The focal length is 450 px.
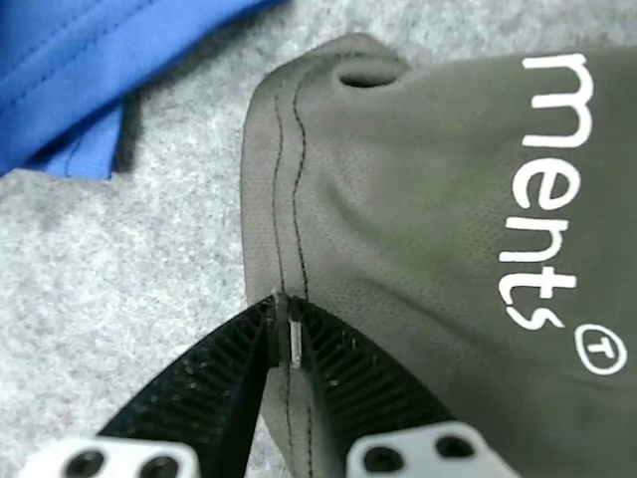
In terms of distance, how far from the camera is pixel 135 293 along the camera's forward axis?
147 millimetres

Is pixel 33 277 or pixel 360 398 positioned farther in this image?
pixel 33 277

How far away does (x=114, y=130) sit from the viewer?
133mm

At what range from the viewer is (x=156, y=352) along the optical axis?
14.9cm

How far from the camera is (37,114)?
0.426ft

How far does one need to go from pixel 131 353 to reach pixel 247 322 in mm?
60

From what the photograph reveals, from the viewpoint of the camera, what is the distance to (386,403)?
85mm

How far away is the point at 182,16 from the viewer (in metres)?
0.13

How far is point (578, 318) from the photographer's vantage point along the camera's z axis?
13.1cm

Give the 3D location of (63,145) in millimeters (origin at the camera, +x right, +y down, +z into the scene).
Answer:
(-71, -26, 134)

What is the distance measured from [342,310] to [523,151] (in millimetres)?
68

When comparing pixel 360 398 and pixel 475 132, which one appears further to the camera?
pixel 475 132

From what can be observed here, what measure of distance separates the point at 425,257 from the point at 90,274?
0.347 ft

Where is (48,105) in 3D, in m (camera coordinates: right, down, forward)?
(-0.073, -0.036, 0.130)

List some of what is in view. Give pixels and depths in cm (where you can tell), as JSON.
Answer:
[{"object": "dark olive shirt", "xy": [428, 229], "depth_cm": 13.1}, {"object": "white lettering", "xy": [557, 190]}, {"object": "blue shirt", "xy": [91, 70], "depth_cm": 12.8}]

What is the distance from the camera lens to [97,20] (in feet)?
0.41

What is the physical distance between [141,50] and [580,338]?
0.15 metres
